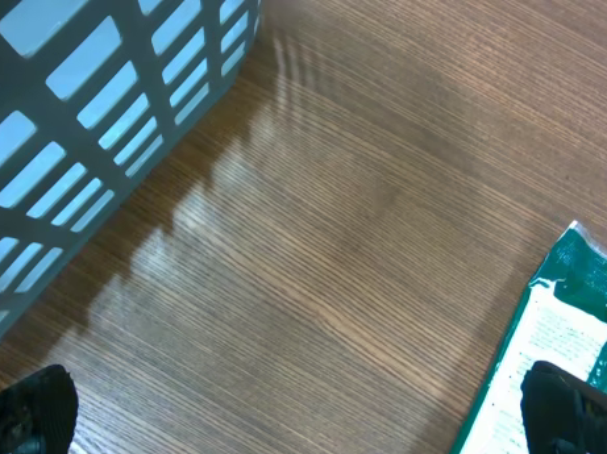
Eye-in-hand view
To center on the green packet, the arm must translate right.
